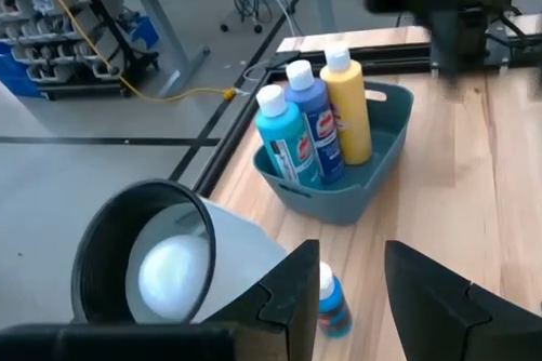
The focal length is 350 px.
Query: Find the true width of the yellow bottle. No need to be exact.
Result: 0.04 m.
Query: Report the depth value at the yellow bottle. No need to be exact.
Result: 0.40 m.
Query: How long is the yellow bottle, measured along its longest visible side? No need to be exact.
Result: 0.16 m.
